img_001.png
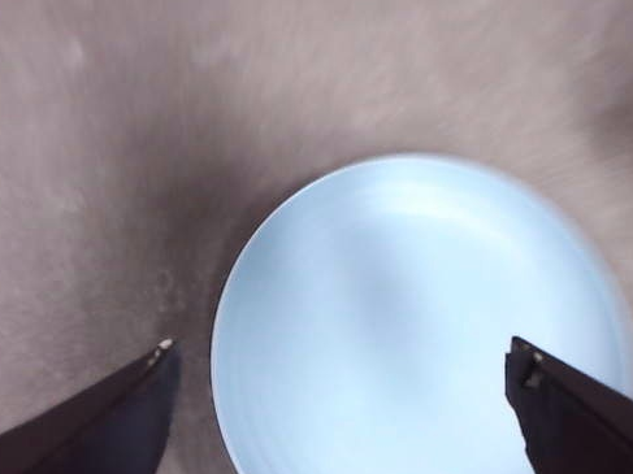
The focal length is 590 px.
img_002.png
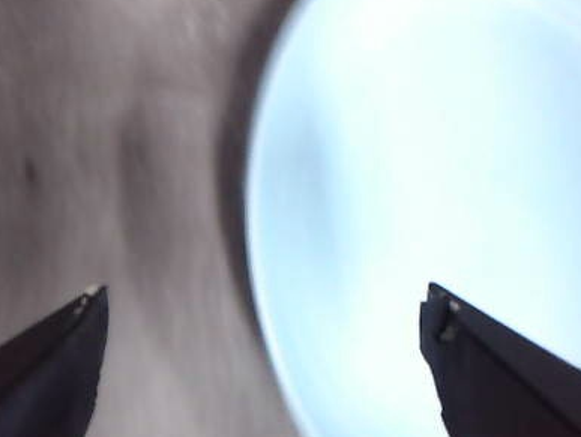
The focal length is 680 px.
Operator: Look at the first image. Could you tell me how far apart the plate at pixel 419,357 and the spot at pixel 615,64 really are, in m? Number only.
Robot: 0.224
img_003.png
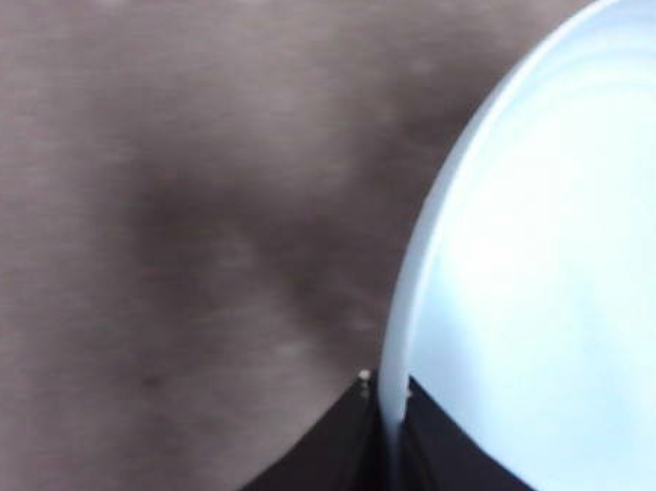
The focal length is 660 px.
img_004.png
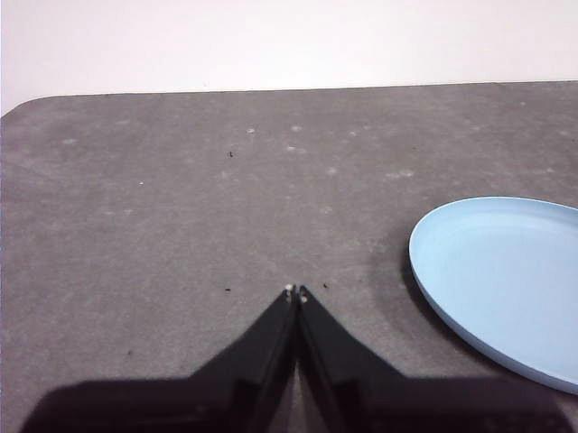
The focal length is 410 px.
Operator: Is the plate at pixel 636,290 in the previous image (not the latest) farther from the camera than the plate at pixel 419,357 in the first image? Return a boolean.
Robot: False
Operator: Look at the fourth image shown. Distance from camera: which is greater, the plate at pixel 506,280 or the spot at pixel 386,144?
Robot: spot at pixel 386,144
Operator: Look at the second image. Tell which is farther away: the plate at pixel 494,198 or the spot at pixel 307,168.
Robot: plate at pixel 494,198
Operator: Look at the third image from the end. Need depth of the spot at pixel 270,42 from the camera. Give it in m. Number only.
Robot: 0.205
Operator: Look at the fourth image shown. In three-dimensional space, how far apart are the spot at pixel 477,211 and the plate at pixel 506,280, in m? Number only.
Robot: 0.075
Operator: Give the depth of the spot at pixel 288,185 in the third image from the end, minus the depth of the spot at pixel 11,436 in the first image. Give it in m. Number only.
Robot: 0.100
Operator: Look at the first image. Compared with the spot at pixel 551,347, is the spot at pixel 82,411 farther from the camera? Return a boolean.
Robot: False
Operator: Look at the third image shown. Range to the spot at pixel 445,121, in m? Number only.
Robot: 0.335
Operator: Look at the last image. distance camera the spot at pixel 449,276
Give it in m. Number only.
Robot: 0.309
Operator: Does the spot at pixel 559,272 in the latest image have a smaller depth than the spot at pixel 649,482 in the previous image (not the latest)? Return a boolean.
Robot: False
